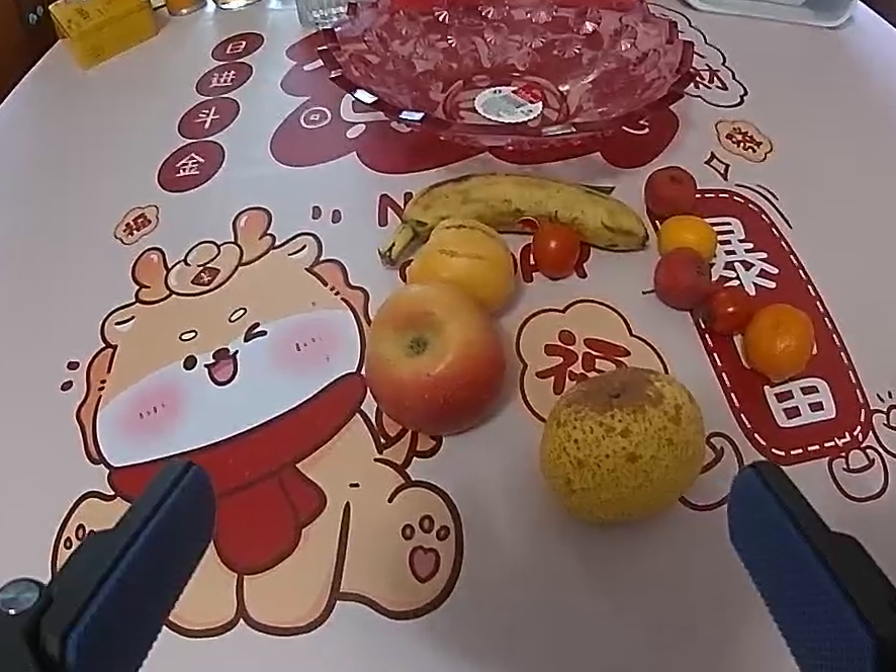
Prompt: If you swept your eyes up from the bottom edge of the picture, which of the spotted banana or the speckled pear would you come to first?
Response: the speckled pear

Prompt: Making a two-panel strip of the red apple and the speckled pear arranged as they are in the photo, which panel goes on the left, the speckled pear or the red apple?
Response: the red apple

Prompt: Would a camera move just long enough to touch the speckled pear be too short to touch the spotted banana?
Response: yes

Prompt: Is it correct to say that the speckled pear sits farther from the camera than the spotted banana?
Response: no

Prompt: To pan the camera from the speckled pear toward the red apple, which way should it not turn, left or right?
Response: right

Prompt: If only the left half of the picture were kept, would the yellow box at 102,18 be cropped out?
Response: no

